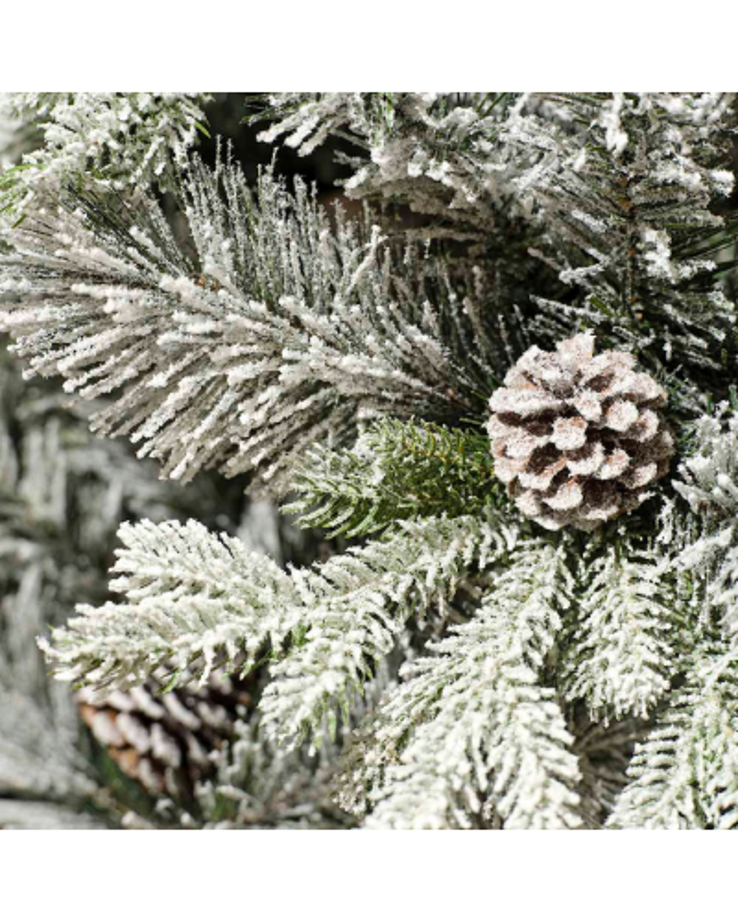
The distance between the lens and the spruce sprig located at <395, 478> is 384mm.
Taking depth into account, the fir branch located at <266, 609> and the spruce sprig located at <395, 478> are 57mm apart.
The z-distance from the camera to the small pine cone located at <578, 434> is 369mm.
